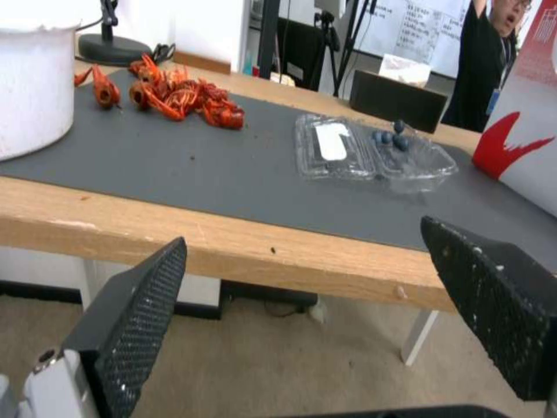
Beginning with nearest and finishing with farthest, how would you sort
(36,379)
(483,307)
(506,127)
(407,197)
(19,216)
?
(36,379), (483,307), (19,216), (407,197), (506,127)

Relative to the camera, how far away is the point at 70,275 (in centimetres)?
105.3

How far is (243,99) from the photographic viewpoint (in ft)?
1.94

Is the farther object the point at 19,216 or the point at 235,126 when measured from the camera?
the point at 235,126

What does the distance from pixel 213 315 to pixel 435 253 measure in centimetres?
113.2

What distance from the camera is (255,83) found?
75.4 cm

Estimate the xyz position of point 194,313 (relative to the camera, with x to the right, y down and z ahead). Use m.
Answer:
(-0.339, 0.303, 1.137)

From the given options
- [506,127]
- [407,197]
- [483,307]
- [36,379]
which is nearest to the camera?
[36,379]

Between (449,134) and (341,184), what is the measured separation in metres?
0.60

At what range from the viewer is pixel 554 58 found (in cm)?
45.0

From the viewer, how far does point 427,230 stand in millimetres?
113

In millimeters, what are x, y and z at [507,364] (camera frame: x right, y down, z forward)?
(61, 30, 74)

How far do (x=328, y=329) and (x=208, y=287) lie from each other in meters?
0.54

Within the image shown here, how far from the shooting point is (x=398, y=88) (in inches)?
28.71

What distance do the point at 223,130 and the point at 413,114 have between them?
560mm

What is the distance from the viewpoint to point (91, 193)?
9.73 inches

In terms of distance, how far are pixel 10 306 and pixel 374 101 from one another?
54.08 inches

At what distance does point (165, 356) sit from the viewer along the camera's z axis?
100.2 centimetres

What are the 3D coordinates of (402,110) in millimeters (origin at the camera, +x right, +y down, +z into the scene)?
(333, -210, 748)

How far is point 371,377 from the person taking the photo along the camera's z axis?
3.662 ft

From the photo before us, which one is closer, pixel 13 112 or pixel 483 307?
pixel 483 307

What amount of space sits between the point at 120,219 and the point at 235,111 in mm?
243

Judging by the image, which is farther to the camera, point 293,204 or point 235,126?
point 235,126
